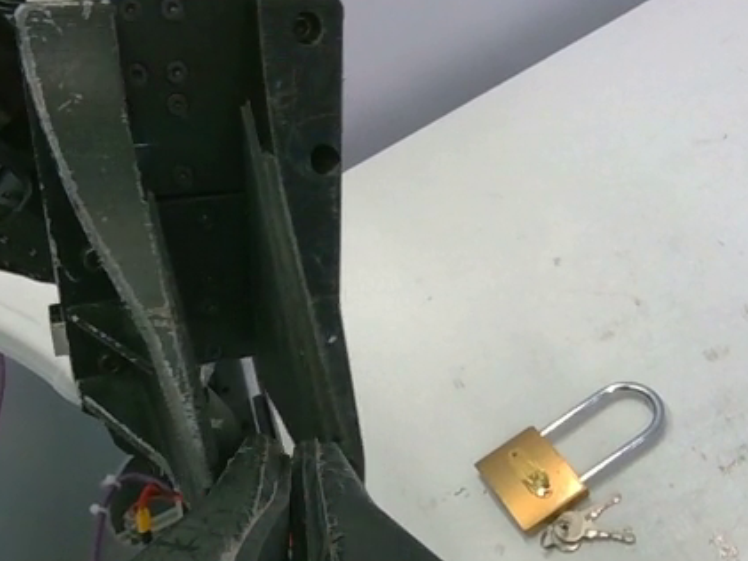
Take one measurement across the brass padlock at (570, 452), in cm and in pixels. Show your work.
True span: about 11.9 cm
Edge pixels: (499, 500), (658, 394)
Apparent span = sqrt((658 - 499)^2 + (500 - 394)^2) = 191 px
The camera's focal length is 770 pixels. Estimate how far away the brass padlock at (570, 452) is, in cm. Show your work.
Distance = focal length * true span / apparent span = 770 * 11.9 / 191 = 48.0 cm
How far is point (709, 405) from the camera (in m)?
0.458
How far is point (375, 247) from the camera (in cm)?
66.5
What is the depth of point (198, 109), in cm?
19.7
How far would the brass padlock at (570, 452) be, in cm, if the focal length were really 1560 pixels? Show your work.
Distance = focal length * true span / apparent span = 1560 * 11.9 / 191 = 97.2 cm
